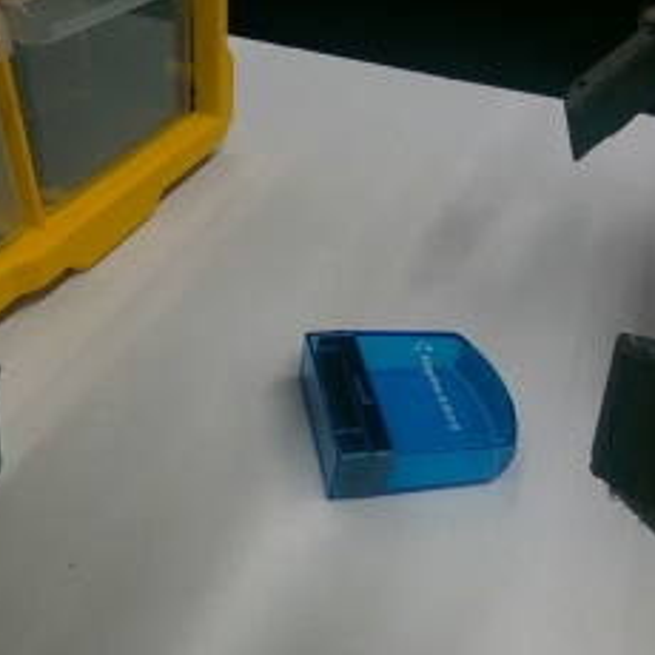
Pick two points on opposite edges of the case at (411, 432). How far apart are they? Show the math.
Actual size ≈ 5.2 cm
Edges: (399, 330), (418, 491)
Apparent size = √((418 − 399)² + (491 − 330)²) = 162 px
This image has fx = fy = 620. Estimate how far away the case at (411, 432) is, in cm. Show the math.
Depth = focal length × actual size / apparent size = 620 × 5.2 / 162 = 19.9 cm
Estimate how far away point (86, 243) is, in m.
0.25
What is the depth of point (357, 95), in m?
0.39
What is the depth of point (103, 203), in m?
0.25
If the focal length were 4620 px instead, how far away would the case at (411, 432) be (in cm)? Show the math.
Depth = focal length × actual size / apparent size = 4620 × 5.2 / 162 = 148.3 cm
